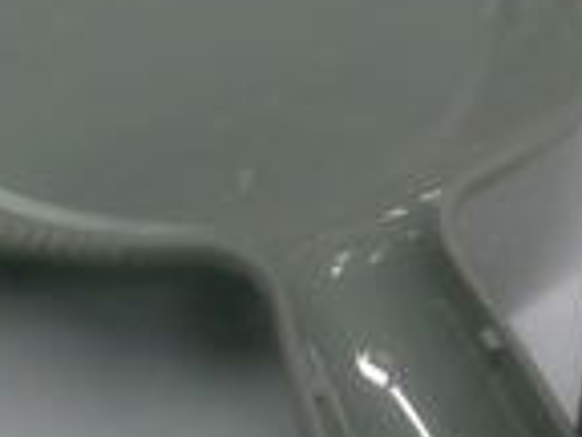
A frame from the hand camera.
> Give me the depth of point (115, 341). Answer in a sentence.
Point (115, 341) sits 14.3 cm from the camera.
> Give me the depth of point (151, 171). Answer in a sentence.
Point (151, 171) sits 16.2 cm from the camera.
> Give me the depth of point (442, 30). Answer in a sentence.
Point (442, 30) sits 18.9 cm from the camera.
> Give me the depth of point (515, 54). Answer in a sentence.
Point (515, 54) sits 18.3 cm from the camera.
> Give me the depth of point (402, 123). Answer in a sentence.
Point (402, 123) sits 17.4 cm from the camera.
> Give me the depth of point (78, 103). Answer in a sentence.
Point (78, 103) sits 17.0 cm from the camera.
